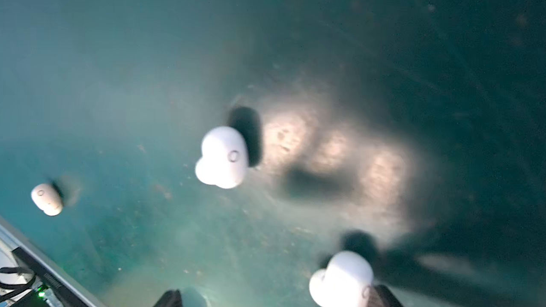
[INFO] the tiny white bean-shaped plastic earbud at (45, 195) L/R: Left.
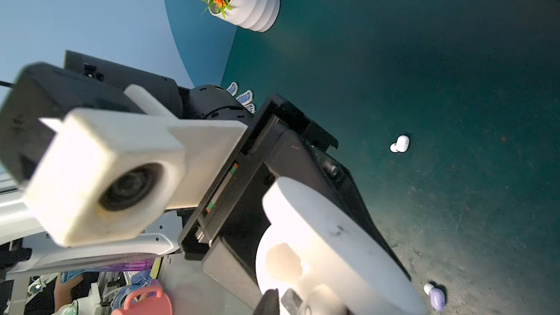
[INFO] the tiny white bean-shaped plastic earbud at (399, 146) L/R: Right.
